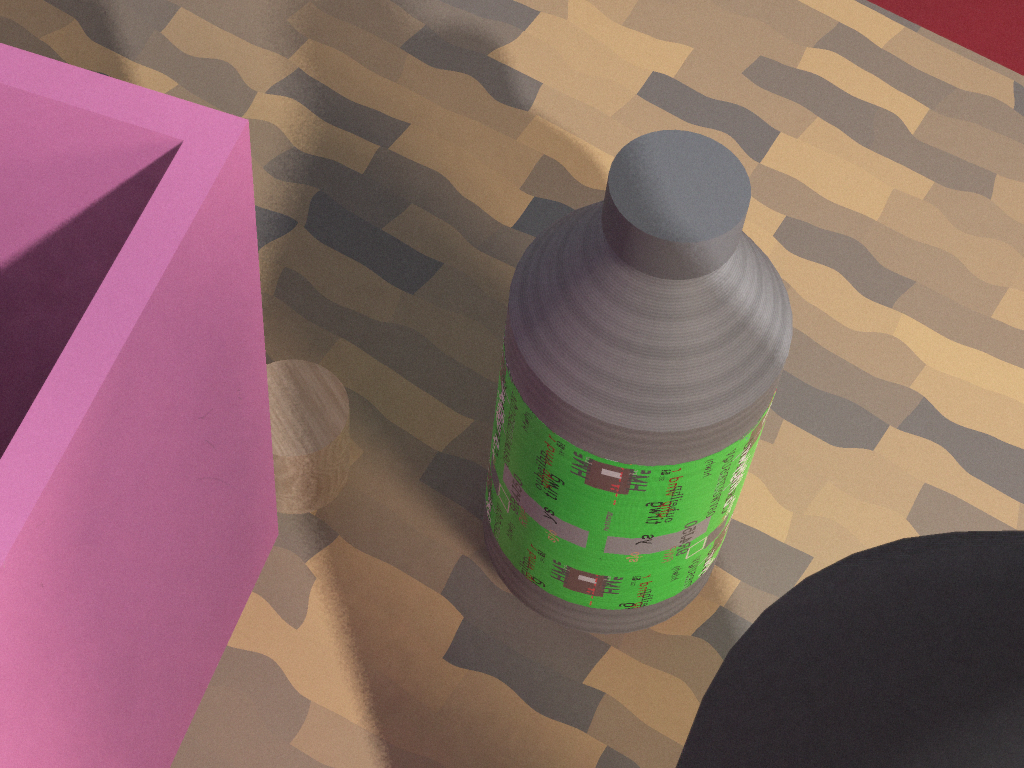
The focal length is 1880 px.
What's the distance from my viewpoint to the cylinder at (307, 435)? 48.9 cm
What's the distance from my viewpoint to the surface at (631, 549)? 45.8 cm
What's the distance from my viewpoint to the bottle at (633, 390)? 40.8 cm
What's the distance from my viewpoint to the surface at (780, 602)? 24.4 cm
What's the distance from my viewpoint to the surface at (91, 285)? 41.6 cm
